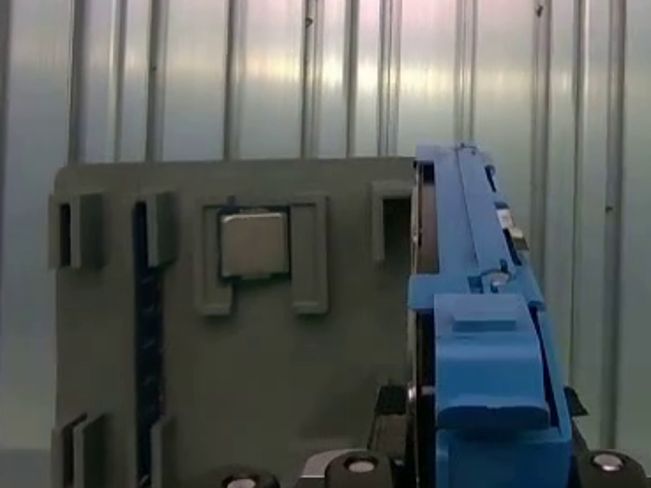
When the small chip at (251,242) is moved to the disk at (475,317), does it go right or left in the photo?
Right
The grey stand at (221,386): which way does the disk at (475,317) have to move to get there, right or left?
Left
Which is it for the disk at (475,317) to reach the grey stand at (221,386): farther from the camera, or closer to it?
Farther
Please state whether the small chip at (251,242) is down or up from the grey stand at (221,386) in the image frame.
Up
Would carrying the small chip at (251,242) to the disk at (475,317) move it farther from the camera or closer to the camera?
Closer
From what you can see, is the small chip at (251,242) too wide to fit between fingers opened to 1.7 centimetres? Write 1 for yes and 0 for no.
1
